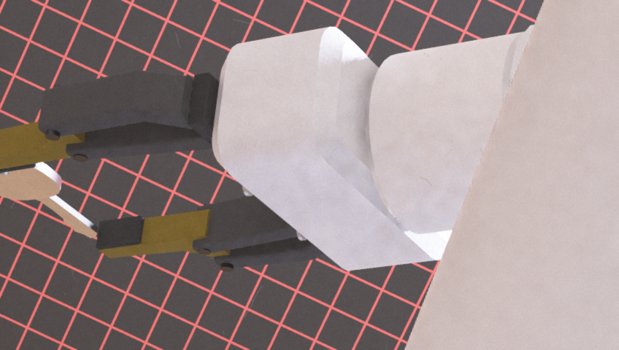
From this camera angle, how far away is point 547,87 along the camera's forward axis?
14.03 inches

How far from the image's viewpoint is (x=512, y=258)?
0.352 m

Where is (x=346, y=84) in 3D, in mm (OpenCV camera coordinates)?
(11, -26, 587)

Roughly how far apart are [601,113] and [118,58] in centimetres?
259.7

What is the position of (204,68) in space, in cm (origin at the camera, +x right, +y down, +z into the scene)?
(-15.0, -15.3, 291.5)

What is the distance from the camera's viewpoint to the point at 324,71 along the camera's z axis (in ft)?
1.915

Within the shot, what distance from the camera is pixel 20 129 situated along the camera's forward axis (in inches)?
25.14

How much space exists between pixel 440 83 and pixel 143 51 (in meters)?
2.353

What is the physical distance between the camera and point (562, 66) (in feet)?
1.164

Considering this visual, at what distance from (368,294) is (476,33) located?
41.1 centimetres

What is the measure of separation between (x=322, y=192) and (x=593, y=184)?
25.7 cm

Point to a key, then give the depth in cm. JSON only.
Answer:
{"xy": [44, 191], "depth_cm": 66.8}

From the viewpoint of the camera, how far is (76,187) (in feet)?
9.697

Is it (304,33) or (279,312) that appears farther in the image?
(279,312)

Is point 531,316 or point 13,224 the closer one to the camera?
point 531,316

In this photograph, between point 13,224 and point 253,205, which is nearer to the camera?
point 253,205

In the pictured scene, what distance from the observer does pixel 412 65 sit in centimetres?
59.4

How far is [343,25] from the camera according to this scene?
113.90 inches
